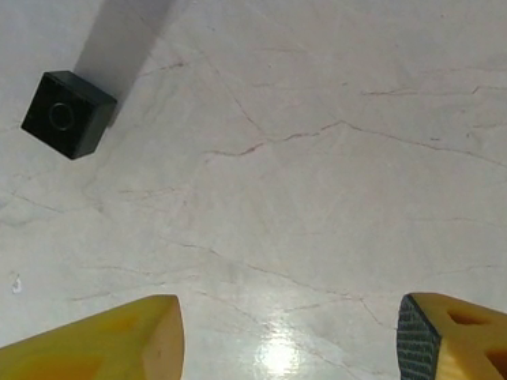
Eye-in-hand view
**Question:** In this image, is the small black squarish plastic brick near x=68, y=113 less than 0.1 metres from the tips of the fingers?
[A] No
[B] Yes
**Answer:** [A]

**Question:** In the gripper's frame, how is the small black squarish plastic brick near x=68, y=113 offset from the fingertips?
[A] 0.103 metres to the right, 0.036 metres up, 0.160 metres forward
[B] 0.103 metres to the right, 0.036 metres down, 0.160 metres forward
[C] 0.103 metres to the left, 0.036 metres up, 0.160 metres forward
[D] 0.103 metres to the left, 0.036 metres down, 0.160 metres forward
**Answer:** [D]

